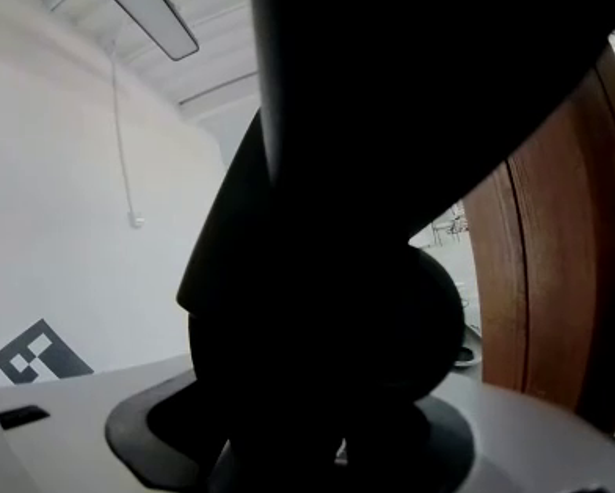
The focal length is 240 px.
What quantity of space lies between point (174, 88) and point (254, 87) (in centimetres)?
79.6

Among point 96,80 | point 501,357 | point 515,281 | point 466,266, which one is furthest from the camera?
point 466,266

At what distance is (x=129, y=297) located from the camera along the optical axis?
1.06 metres

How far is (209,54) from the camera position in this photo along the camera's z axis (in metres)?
1.56

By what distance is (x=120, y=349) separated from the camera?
901 millimetres

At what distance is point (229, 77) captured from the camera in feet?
6.45

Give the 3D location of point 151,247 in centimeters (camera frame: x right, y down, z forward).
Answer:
(-101.2, 1.2, 136.3)

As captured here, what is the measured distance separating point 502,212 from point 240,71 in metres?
2.56

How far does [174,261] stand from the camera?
62.72 inches

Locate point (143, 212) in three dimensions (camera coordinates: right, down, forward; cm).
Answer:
(-107.5, -21.5, 134.9)

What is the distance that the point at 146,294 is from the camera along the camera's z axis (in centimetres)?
121.0

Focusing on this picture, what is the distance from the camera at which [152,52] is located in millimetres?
1287

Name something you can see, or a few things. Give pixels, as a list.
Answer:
- black nozzle (327, 230)

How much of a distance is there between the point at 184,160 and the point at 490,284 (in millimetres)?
2487

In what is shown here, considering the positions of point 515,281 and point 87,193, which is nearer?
point 515,281

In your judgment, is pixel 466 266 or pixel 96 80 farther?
pixel 466 266

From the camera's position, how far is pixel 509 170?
170 mm

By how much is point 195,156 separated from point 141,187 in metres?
1.16
